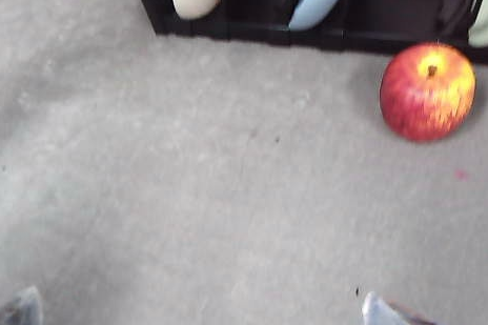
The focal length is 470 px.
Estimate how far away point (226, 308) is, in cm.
38.4
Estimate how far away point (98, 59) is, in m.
0.568
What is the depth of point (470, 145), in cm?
39.7
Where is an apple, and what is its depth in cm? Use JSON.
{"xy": [427, 86], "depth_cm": 36.2}
